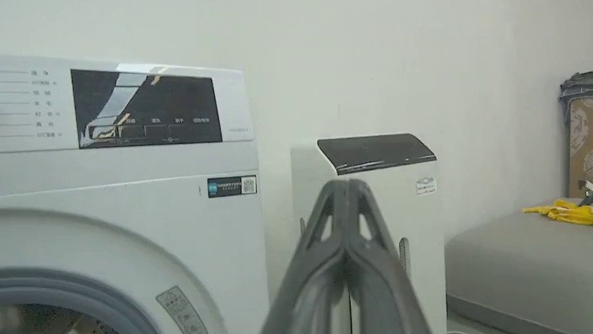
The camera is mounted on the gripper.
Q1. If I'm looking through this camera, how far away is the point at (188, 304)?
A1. 48.0 centimetres from the camera.

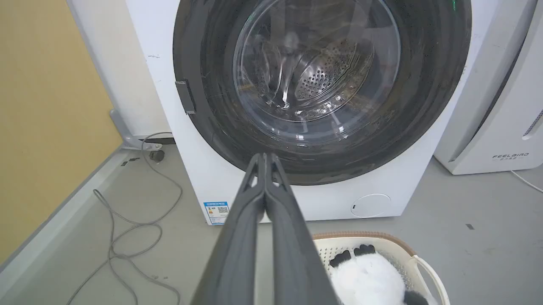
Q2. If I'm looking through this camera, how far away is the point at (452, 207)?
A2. 66.8 centimetres from the camera.

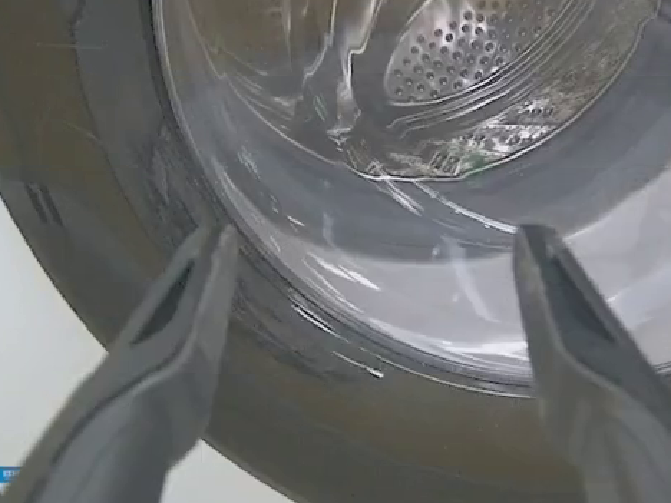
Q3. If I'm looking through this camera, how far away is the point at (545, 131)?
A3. 42.4 centimetres from the camera.

